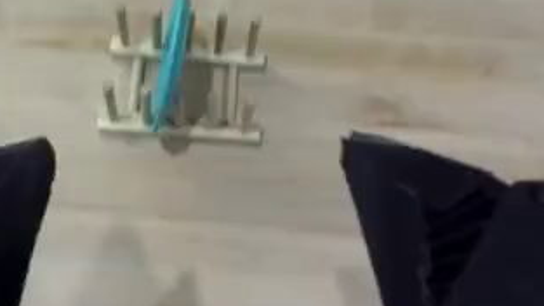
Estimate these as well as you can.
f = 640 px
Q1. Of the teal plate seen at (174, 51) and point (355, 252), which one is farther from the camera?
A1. point (355, 252)

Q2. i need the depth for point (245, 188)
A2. 49.2cm

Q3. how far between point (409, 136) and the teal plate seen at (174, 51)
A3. 21.5cm

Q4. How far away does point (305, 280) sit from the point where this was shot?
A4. 47.4cm

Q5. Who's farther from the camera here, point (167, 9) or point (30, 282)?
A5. point (167, 9)

